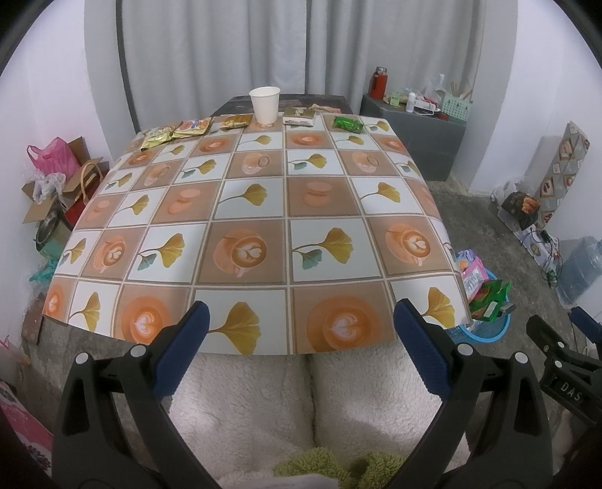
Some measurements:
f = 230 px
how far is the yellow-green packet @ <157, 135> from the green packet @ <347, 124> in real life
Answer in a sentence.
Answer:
The distance is about 47.9 cm.
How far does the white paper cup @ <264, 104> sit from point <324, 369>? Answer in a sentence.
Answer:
That's roughly 52.8 cm.
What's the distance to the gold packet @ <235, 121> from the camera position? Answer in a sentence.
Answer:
It's 50.5 cm away.
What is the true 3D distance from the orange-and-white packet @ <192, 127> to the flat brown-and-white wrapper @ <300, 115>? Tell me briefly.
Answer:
Best guess: 27.2 cm.
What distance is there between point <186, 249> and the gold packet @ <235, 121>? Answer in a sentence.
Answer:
I get 39.6 cm.
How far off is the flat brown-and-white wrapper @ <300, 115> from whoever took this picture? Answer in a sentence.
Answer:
It's about 49.0 cm away.
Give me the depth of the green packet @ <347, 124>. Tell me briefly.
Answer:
Maybe 48.9 cm.
